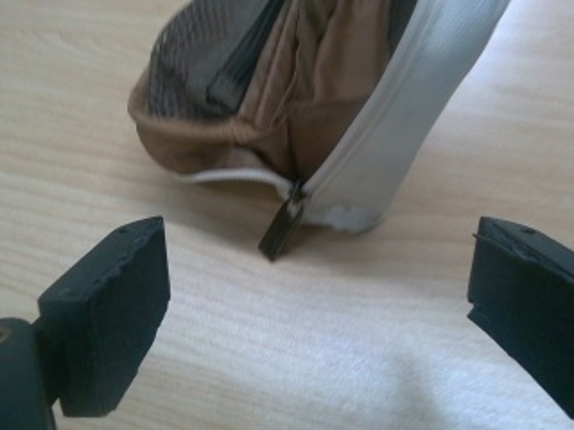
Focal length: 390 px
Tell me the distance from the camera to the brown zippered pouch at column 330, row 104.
12.4 centimetres

